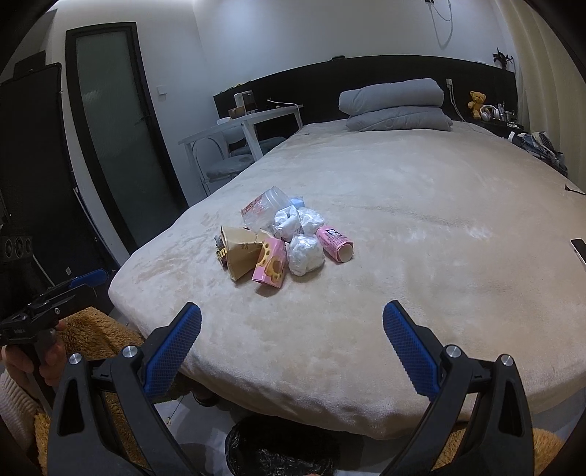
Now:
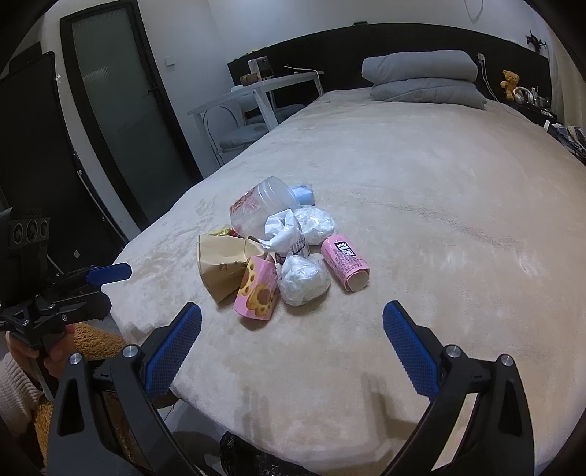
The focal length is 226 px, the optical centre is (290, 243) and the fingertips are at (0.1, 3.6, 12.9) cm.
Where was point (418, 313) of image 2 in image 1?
[392, 270]
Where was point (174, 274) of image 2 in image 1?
[189, 268]
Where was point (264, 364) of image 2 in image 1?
[280, 319]
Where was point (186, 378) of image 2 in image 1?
[209, 343]
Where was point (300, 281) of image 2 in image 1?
[305, 249]
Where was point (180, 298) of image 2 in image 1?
[197, 284]
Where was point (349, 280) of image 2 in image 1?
[339, 251]
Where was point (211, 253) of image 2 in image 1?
[235, 236]
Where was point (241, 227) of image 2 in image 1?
[251, 225]
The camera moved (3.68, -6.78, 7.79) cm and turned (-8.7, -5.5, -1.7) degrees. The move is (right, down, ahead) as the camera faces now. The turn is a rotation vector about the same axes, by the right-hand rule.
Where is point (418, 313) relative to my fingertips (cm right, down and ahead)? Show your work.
Same point in image 1: (392, 270)
Lens distortion: too large to triangulate
Depth by eye ≈ 18.3 cm
Right of the camera ≈ 12.2 cm
Down from the camera ≈ 6.8 cm
Offset = (right, down, depth) − fingertips = (12.2, 6.8, 18.3) − (0.1, 3.6, 12.9) = (12.1, 3.2, 5.4) cm
Between the fingers? no
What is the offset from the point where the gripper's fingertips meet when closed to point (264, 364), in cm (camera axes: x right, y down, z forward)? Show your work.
Same point in image 1: (280, 319)
Lens distortion: too large to triangulate
Depth by eye ≈ 19.6 cm
Right of the camera ≈ -2.5 cm
Down from the camera ≈ 11.9 cm
Offset = (right, down, depth) − fingertips = (-2.5, 11.9, 19.6) − (0.1, 3.6, 12.9) = (-2.6, 8.3, 6.7) cm
Between the fingers? no
